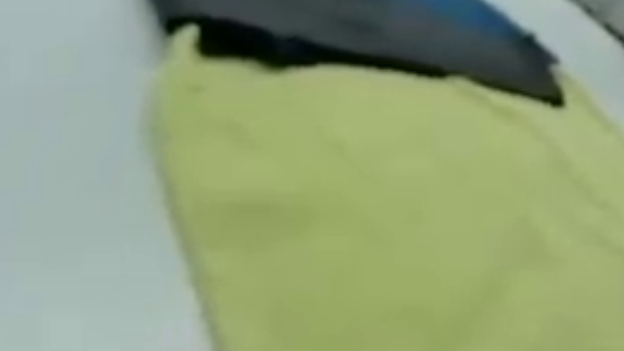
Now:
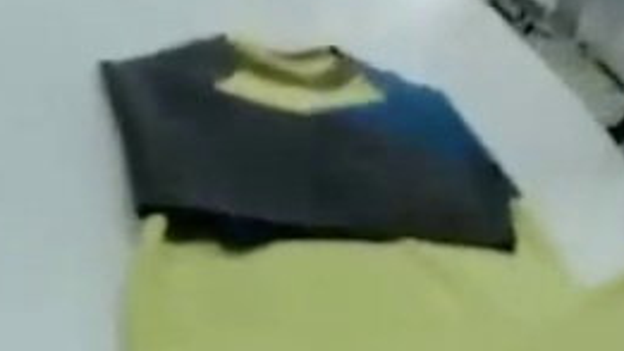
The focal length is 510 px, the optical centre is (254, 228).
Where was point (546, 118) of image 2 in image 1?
[580, 33]
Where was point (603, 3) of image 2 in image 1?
out of view
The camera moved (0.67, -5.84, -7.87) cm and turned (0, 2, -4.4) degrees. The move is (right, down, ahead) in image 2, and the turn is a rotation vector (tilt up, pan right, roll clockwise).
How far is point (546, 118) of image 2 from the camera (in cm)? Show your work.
In image 1: (580, 33)
Lens distortion: too large to triangulate
Depth by eye ≈ 57.3 cm
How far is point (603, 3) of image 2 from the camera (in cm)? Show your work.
In image 1: out of view, so can't triangulate
Depth by eye ≈ 344.5 cm
